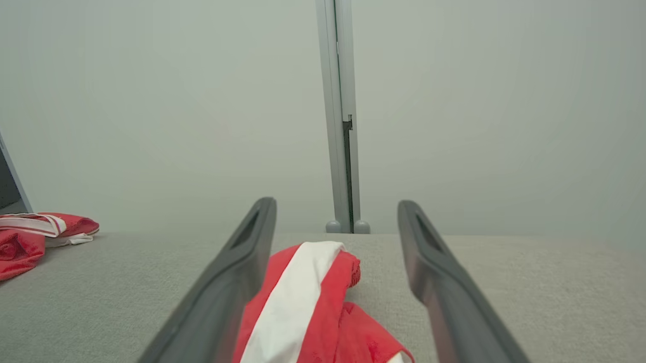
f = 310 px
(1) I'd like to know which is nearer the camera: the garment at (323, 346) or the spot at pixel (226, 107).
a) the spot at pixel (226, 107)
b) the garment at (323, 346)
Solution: b) the garment at (323, 346)
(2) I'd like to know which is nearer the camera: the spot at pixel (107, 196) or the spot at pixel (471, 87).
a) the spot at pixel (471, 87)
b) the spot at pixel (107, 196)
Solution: a) the spot at pixel (471, 87)
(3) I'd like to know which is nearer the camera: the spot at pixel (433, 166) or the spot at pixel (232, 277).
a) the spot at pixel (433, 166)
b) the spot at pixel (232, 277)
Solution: b) the spot at pixel (232, 277)
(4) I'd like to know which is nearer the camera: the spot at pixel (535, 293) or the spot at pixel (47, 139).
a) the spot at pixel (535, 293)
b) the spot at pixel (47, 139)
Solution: a) the spot at pixel (535, 293)
